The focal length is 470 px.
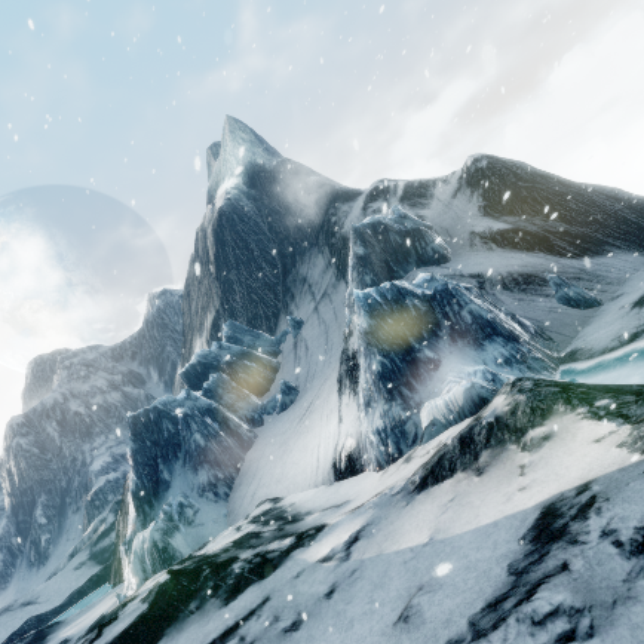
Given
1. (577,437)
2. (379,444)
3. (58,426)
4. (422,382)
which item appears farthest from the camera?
(58,426)

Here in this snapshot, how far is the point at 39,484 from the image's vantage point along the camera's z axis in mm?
59259

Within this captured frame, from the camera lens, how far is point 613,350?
13.0 m

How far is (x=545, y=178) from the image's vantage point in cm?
2790

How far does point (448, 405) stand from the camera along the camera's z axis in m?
12.9

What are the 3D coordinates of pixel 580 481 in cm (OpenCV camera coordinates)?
(336, 208, 589)

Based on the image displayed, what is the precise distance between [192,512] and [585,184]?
94.9 feet

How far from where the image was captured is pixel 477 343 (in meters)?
16.4

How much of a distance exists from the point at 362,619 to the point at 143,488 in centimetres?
1950

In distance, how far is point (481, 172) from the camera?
96.2ft

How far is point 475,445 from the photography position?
911 centimetres

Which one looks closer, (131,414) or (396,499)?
(396,499)

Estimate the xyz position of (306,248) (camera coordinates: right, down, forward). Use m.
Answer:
(-1.26, -5.89, 40.75)

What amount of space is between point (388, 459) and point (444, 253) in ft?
47.9

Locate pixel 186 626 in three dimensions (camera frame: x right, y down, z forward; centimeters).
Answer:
(-277, 622, 903)

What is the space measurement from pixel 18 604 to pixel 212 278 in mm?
29996

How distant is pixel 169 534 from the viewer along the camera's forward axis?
61.5 feet

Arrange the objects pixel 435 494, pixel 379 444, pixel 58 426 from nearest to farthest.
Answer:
1. pixel 435 494
2. pixel 379 444
3. pixel 58 426

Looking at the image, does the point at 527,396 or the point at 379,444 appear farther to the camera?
the point at 379,444

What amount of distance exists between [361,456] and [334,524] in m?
5.55

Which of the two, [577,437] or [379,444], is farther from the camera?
[379,444]

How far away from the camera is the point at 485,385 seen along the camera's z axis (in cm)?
1273

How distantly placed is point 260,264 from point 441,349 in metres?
26.9
